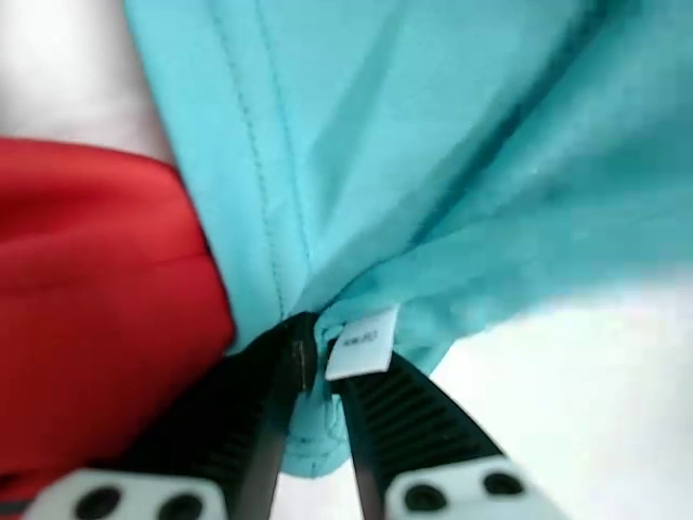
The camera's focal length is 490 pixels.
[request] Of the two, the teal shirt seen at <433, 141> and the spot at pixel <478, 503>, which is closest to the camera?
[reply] the spot at pixel <478, 503>
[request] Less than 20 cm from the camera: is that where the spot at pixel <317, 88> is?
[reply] yes
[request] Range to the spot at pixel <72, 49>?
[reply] 10.4 cm
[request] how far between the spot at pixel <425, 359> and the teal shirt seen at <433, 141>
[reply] 5.7 cm
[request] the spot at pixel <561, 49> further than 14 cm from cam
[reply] no
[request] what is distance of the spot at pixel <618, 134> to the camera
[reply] 11.2 cm
